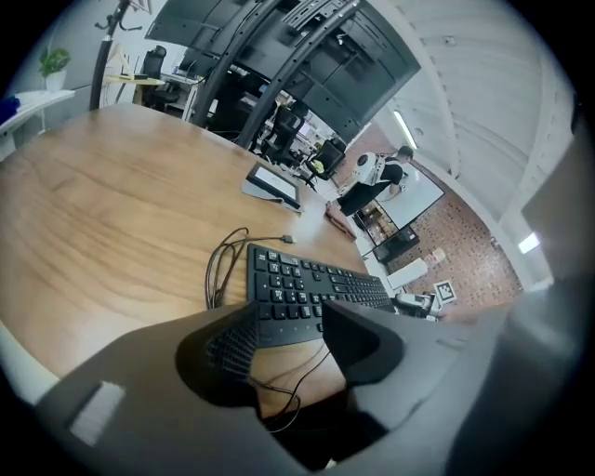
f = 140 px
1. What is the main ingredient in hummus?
Chickpeas
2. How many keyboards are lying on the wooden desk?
There is one keyboard on the desk.
3. Would you say the spot at pixel (389, 232) lies more than 5.3 m from where the camera is?
No
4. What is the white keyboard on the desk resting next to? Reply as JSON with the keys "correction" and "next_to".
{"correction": "The keyboard is black, not white.", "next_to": "a loose dark cable"}
5. please estimate depth for the keyboard at (316, 284)
Answer in a sentence.
The depth of the keyboard at (316, 284) is 0.21 m.
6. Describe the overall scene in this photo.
A wide, tilted fisheye view shows a wooden desk in an office or workshop, with a black keyboard and a loose dark cable on it. Behind the desk are large dark panels on a frame, office chairs and a person near a white-topped table. Part of the gripper fills the bottom of the view.
